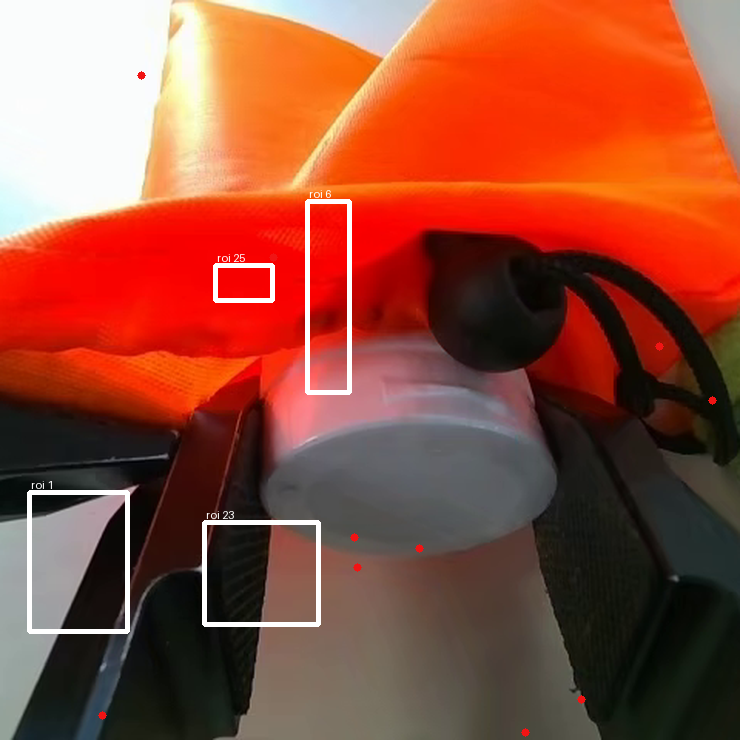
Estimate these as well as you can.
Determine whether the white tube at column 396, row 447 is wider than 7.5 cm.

nope

